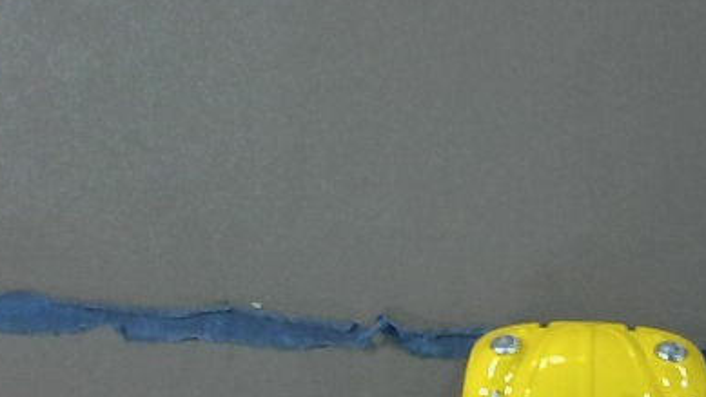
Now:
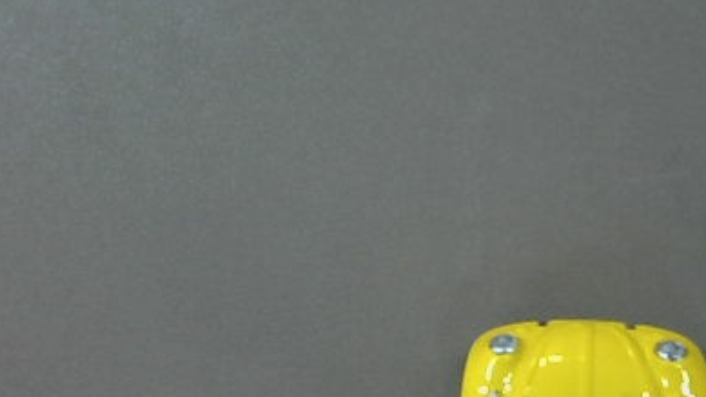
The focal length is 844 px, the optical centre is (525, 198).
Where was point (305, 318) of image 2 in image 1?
out of view
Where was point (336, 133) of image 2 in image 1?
out of view
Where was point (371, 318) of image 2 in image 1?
out of view
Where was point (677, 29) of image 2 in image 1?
out of view
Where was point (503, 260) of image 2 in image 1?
out of view
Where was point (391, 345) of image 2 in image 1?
out of view
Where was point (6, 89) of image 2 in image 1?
out of view
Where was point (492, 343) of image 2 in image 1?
moved
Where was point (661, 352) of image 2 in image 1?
moved
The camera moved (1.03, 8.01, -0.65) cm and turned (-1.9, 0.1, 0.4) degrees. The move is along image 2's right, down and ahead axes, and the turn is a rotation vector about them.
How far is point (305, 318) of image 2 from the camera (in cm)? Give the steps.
Same point in image 1: out of view, so can't triangulate
Depth by eye ≈ 18.3 cm
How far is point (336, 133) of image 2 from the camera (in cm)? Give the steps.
Same point in image 1: out of view, so can't triangulate
Depth by eye ≈ 18.7 cm
